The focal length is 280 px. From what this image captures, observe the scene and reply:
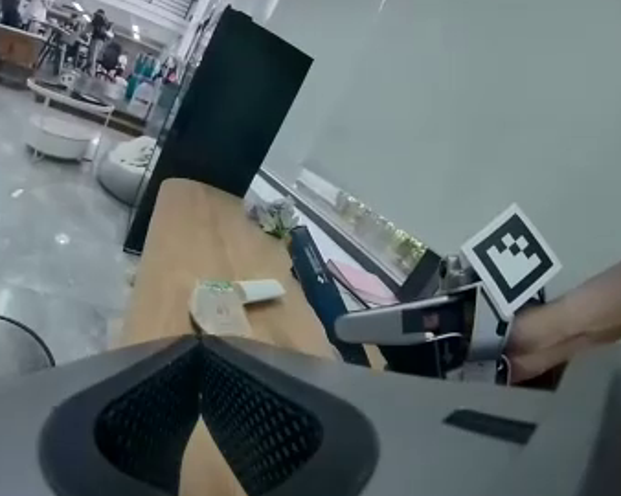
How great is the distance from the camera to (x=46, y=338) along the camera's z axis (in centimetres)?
50.4

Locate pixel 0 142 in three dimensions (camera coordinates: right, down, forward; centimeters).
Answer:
(-184.0, -61.1, 90.2)

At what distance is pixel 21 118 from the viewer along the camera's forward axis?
1.295m

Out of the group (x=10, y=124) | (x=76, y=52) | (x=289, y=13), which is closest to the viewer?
(x=10, y=124)

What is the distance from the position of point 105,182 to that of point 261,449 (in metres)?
1.700

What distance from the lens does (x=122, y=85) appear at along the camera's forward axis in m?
3.309

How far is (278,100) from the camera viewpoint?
969mm

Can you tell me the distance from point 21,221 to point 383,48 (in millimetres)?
1876

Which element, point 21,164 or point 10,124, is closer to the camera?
point 21,164

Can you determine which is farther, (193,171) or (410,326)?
(193,171)

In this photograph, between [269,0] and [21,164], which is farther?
[269,0]

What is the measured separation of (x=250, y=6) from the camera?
2315 millimetres

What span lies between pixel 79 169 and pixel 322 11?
207.0cm

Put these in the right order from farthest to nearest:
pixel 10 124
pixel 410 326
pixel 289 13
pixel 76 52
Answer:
1. pixel 76 52
2. pixel 289 13
3. pixel 10 124
4. pixel 410 326

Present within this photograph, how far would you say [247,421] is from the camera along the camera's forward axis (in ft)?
0.283

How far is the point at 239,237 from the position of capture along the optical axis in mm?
653

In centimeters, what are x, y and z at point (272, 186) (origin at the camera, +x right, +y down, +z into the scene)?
(-24.6, -42.3, 190.4)

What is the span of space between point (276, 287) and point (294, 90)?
2.705 ft

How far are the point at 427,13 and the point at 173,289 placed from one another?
5.124 feet

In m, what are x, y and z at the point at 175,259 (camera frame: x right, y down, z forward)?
(-0.216, 0.025, 0.420)

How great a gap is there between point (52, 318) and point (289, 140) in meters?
1.578

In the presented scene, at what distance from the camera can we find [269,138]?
1036 mm

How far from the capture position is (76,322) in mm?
609
